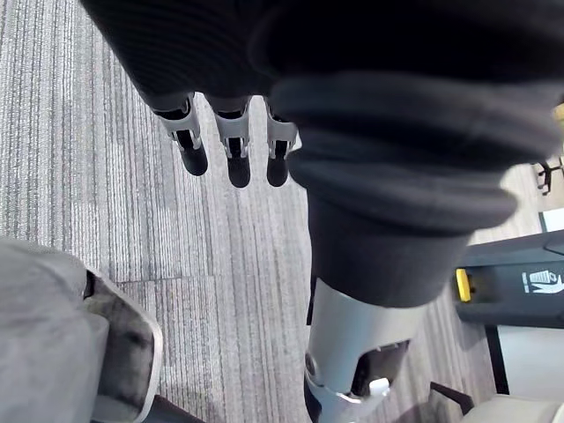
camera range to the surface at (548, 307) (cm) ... 85.1
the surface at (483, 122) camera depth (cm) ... 4.6
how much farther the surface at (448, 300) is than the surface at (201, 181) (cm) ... 41.3
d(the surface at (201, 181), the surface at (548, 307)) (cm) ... 112.4
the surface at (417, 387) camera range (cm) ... 69.5
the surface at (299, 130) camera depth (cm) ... 6.2
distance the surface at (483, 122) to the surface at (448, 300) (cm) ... 98.7
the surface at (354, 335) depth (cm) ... 6.9
